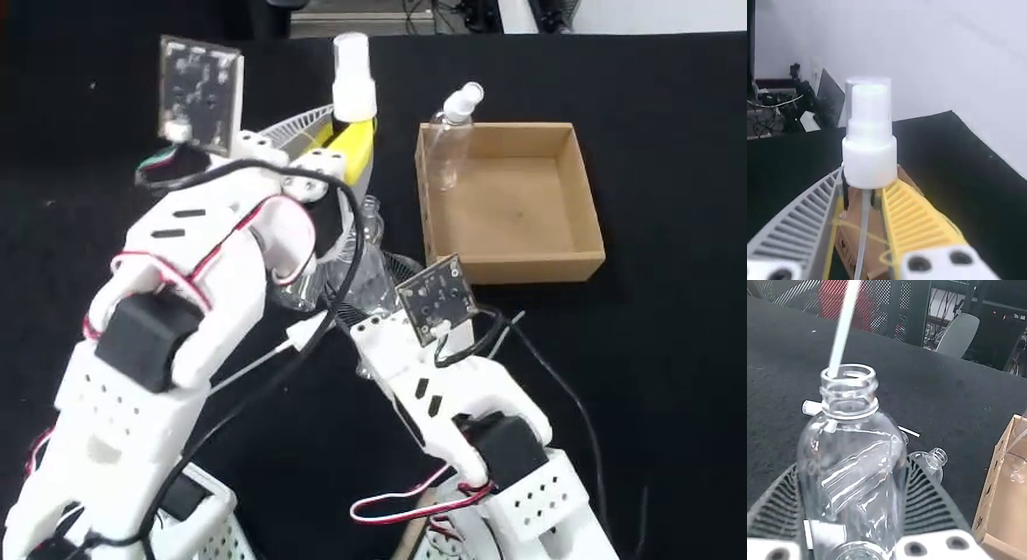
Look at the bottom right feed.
How far would I have to move to get from the open bottle @ [850, 449] to the point at [1003, 423] in a straight line?
A) 9.3 centimeters
B) 34.5 centimeters
C) 4.8 centimeters
D) 17.9 centimeters
B
Can you estimate how far the point at [789, 513] is from the point at [987, 434]?
A) 18.9 centimeters
B) 34.2 centimeters
B
Depth ordering question: the point at [1003, 423] in front of the open bottle @ [850, 449] relative to the camera?
A) No
B) Yes
A
What's the z-distance of the point at [860, 516] from the camera?
A) 6.1 centimeters
B) 12.9 centimeters
B
What distance separates the point at [987, 434] from the camera?
A) 19.7 centimeters
B) 39.8 centimeters
B
Estimate how far from the lens the point at [938, 531] is.
A) 21.4 centimeters
B) 4.8 centimeters
C) 10.2 centimeters
C
